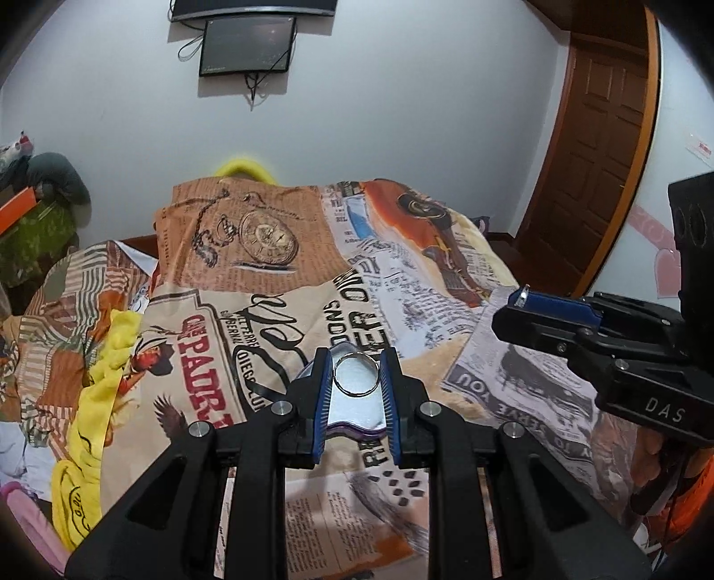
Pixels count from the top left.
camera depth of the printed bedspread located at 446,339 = 12.5 inches
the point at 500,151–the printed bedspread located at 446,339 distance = 72.6 inches
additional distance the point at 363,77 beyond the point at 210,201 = 22.9 inches
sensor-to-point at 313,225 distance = 24.8 inches
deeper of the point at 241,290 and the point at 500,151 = the point at 500,151
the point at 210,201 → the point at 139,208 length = 40.7 inches
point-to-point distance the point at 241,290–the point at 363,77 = 48.0 inches
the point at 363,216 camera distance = 28.1 inches
